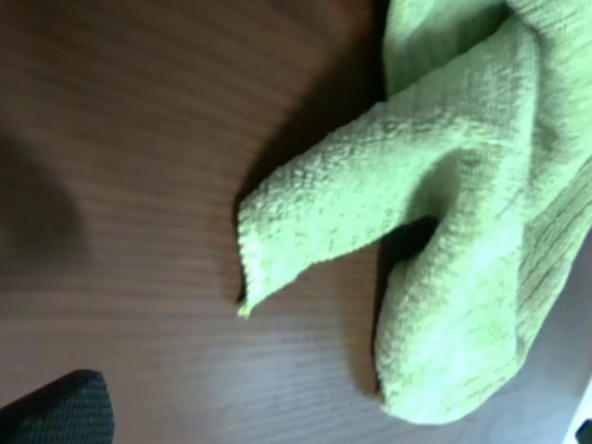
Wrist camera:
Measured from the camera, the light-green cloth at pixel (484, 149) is 174mm away.
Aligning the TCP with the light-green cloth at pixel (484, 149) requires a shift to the right.
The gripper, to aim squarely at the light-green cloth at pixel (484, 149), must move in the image up.
